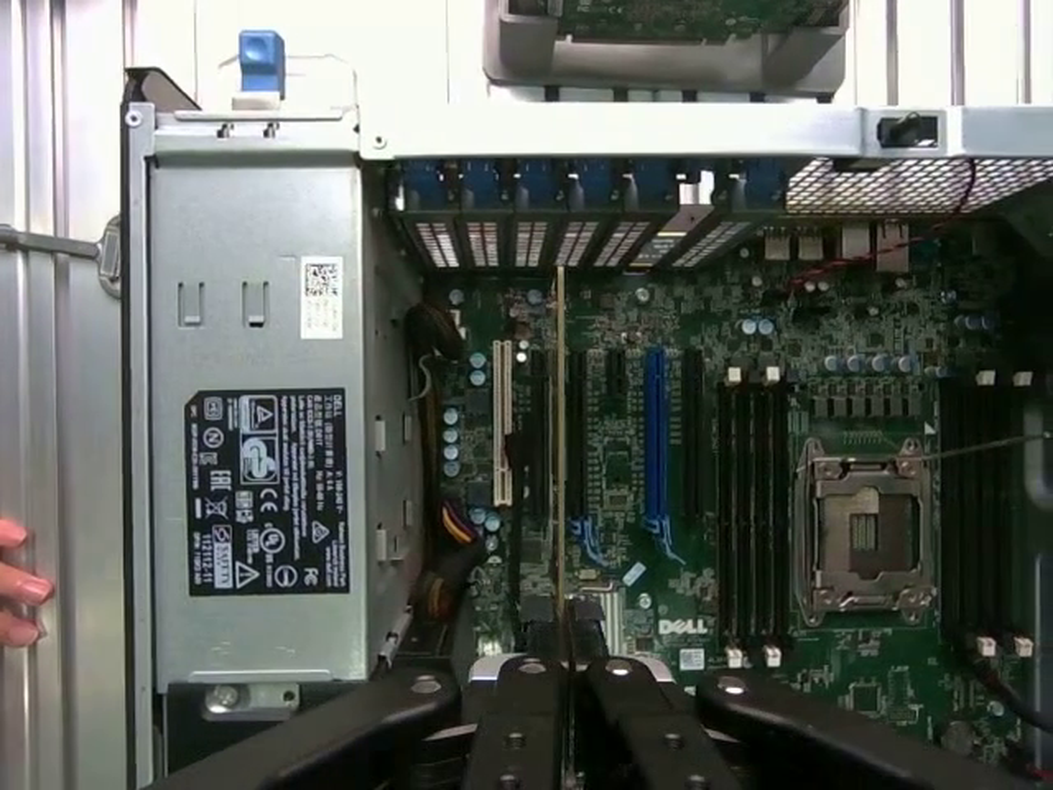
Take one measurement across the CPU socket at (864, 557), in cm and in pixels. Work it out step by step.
True span ~ 8.3 cm
Endpoints: (861, 458), (866, 611)
Span in the image = sqrt((866 - 861)**2 + (611 - 458)**2) = 153 px
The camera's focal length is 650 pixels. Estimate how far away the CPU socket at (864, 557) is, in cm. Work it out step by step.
Distance = focal length * true span / span in the image = 650 * 8.3 / 153 = 35.3 cm
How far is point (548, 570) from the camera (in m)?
0.350
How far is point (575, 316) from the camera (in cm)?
35.0
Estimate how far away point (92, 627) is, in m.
0.360
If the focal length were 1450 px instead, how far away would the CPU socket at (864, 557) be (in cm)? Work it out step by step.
Distance = focal length * true span / span in the image = 1450 * 8.3 / 153 = 78.7 cm
